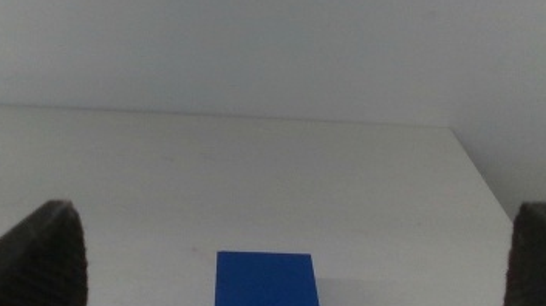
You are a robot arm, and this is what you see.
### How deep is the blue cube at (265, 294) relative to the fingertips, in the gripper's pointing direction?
It's 7.1 inches.

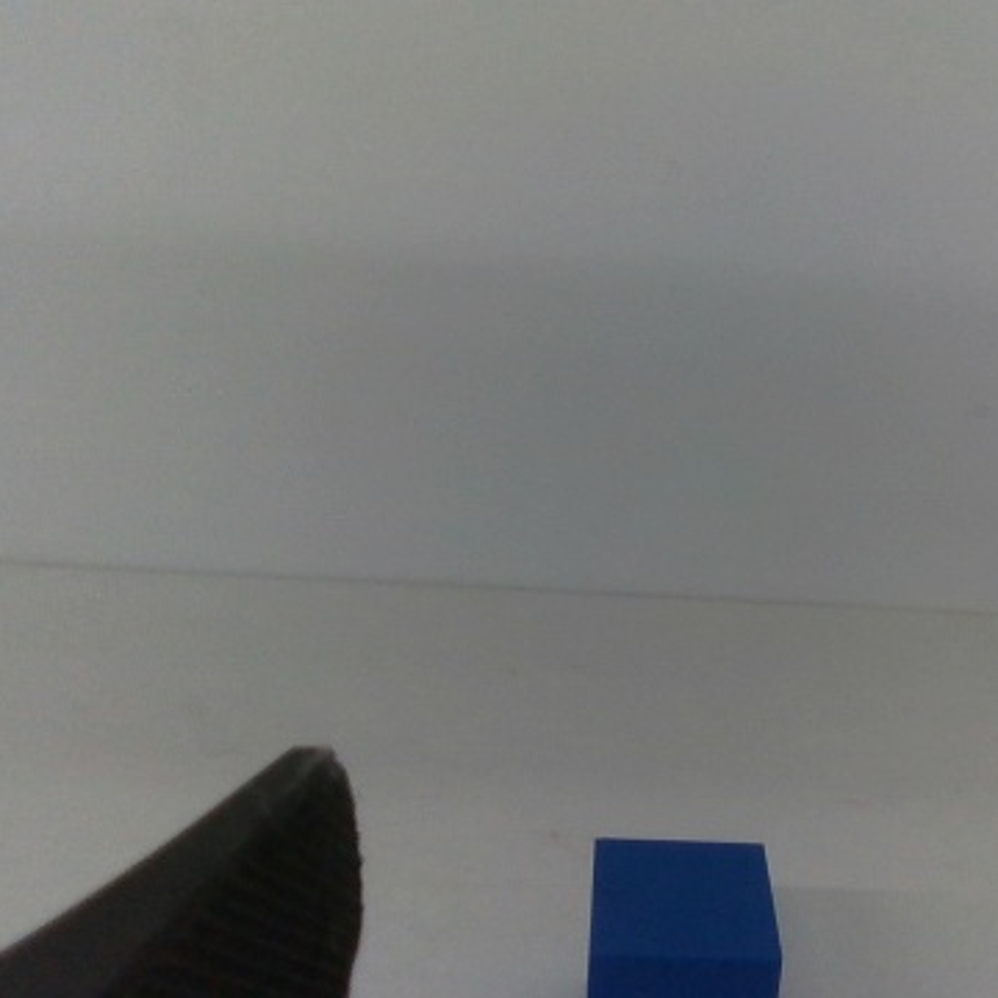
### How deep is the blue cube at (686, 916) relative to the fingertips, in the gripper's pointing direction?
It's 7.0 inches.

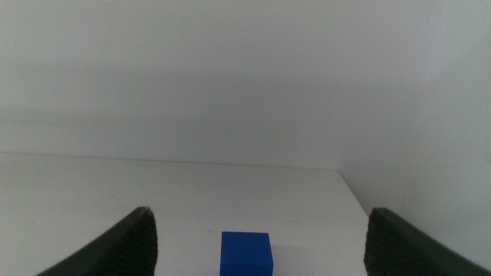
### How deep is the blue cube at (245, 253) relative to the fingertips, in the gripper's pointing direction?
It's 7.0 inches.

